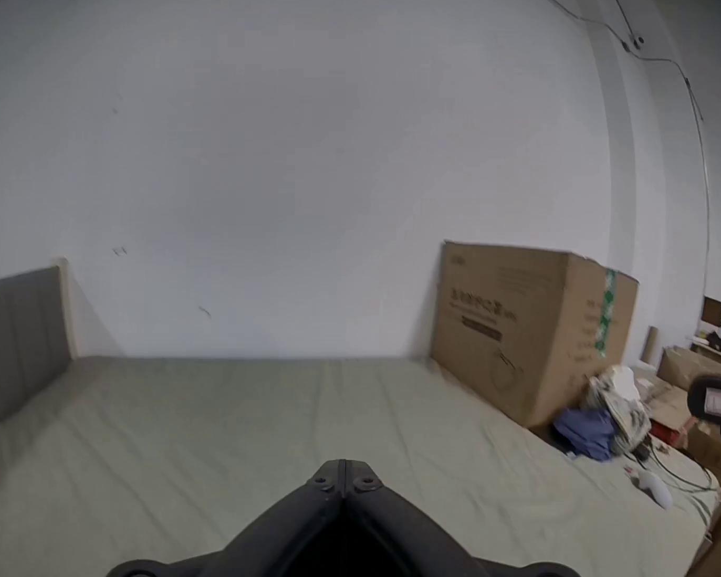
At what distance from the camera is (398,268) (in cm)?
118.7

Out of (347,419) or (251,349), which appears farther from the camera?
(251,349)

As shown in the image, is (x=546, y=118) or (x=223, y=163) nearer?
(x=223, y=163)

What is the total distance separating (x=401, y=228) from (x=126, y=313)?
1106mm

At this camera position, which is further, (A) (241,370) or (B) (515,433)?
(A) (241,370)

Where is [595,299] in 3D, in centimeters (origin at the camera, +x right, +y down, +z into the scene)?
(69.1, 0.4, 70.6)

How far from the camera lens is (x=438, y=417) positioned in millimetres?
743

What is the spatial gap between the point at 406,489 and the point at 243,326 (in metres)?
0.80

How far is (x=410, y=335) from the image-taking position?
1249 mm

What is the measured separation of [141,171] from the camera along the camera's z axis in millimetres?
826

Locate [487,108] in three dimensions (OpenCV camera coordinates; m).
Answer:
(0.602, -0.879, 1.201)

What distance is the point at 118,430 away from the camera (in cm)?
46.8

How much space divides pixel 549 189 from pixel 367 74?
1.10 metres

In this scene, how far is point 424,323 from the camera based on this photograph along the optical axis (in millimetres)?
1264

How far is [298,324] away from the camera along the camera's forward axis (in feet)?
3.58

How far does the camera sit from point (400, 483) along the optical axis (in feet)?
1.56

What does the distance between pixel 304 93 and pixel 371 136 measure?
0.30m

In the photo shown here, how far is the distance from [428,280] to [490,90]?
1020mm

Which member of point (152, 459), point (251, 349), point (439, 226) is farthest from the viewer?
point (439, 226)

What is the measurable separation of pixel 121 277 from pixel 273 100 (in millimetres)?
844

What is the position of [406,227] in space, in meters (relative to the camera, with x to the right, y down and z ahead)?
(0.181, -0.247, 1.171)

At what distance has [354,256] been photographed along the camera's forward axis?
3.684 ft

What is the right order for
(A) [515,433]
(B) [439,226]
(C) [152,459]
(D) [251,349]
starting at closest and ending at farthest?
(C) [152,459] → (A) [515,433] → (D) [251,349] → (B) [439,226]
